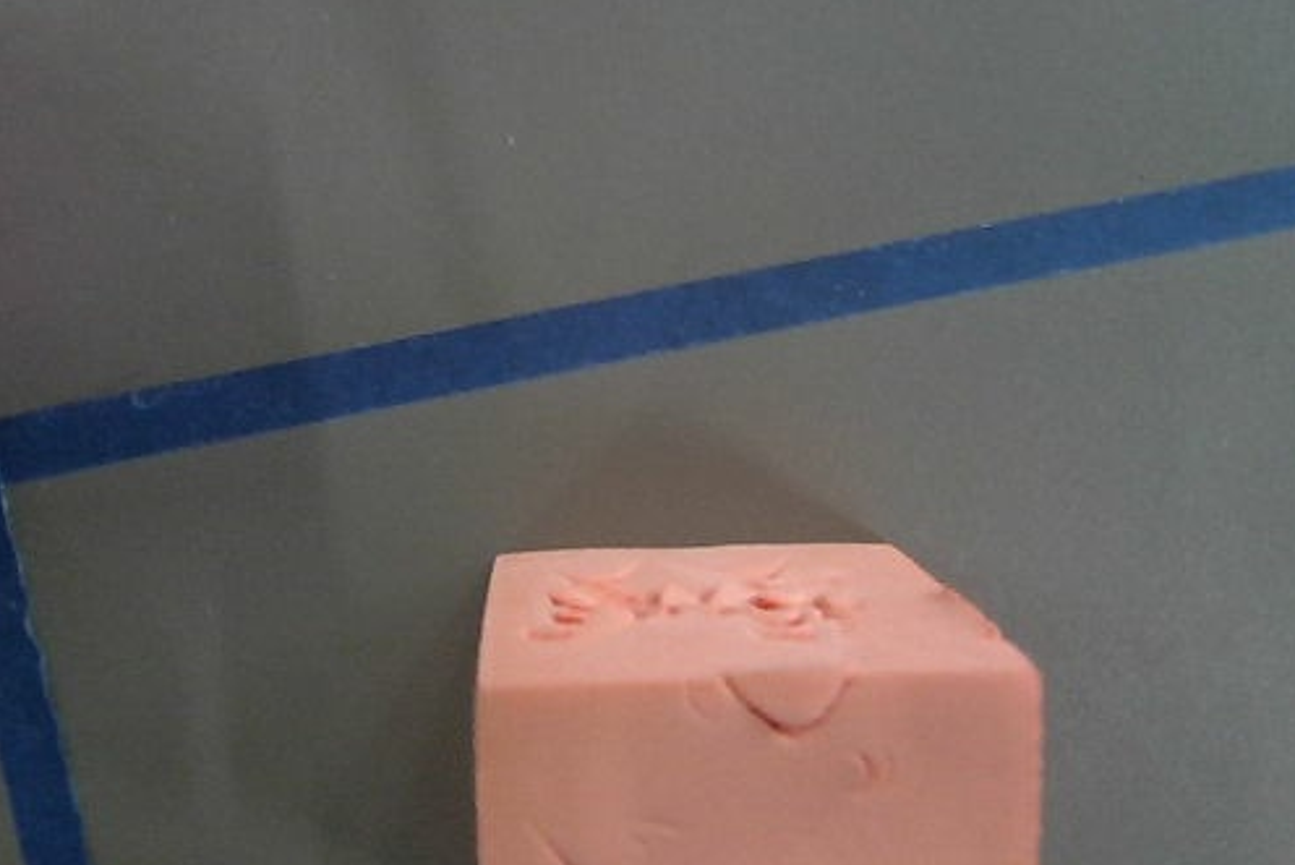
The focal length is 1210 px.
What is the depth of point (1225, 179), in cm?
19.5
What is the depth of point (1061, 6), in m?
0.19
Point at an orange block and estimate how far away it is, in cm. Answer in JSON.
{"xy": [753, 746], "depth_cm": 12.9}
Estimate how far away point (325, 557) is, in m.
0.18
